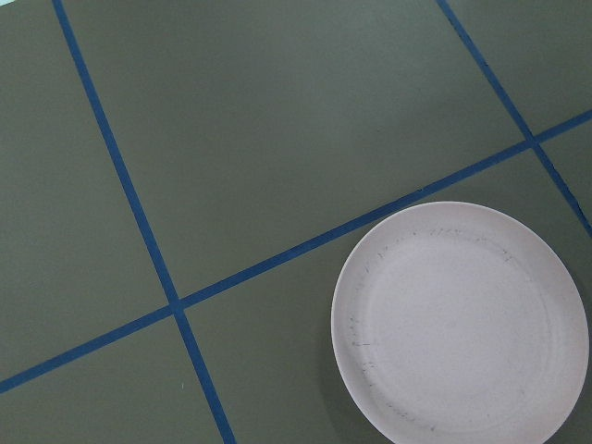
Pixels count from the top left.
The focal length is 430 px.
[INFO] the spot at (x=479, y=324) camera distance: 405mm
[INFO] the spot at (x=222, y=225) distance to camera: 431mm
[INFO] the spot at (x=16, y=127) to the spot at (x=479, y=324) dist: 512mm
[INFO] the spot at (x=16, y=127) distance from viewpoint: 455mm
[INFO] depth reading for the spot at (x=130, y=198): 437mm
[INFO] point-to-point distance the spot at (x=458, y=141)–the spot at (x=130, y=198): 345mm
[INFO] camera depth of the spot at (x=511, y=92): 470mm
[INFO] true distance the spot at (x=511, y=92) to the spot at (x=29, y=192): 521mm
